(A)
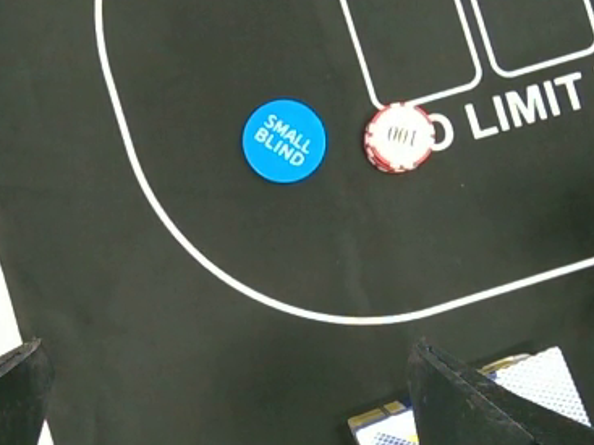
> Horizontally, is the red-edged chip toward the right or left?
right
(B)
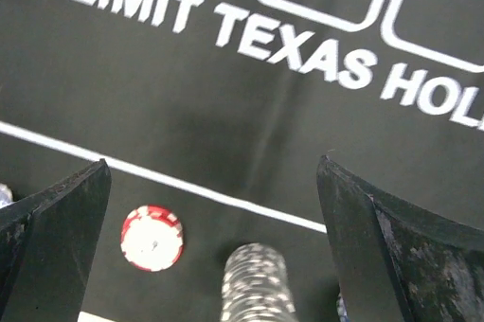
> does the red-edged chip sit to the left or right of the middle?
left
